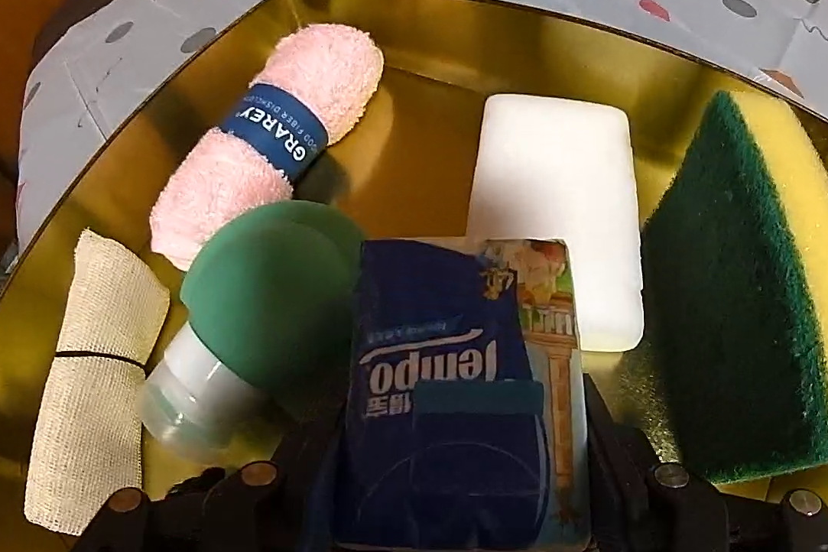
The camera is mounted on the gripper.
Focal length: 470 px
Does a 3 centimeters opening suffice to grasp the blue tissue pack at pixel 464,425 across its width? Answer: no
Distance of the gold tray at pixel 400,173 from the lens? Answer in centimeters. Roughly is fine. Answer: 19
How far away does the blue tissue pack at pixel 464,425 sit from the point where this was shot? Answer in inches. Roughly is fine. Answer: 3
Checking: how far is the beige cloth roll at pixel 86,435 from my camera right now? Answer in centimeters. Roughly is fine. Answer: 11
